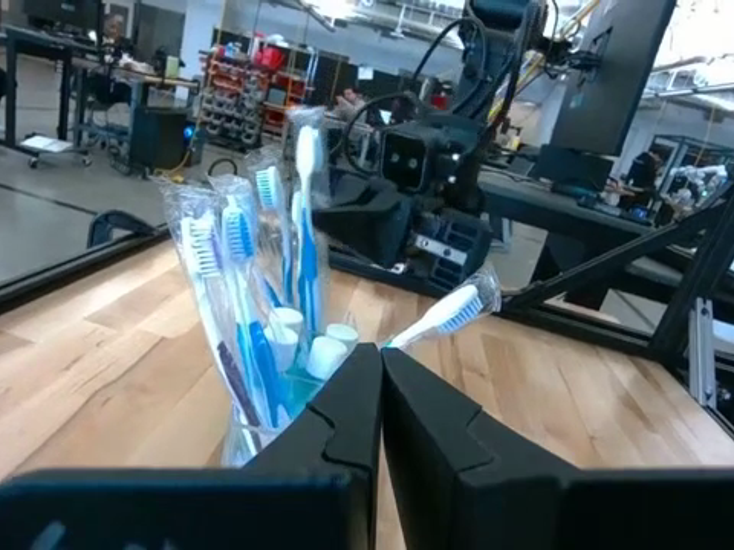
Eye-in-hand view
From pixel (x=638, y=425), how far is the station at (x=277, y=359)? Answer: Close to 17.6 inches.
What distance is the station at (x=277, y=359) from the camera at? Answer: 11.4 inches, roughly.
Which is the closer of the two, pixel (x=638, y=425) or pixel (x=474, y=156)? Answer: It looks like pixel (x=474, y=156) is nearer.
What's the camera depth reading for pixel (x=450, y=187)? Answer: It's roughly 16.2 inches from the lens.
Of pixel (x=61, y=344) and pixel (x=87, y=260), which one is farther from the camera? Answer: It's pixel (x=87, y=260).
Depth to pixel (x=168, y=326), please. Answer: It's about 18.7 inches away.
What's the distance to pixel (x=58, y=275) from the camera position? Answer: Roughly 18.8 inches.
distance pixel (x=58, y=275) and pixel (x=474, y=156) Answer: I'd say 16.4 inches.
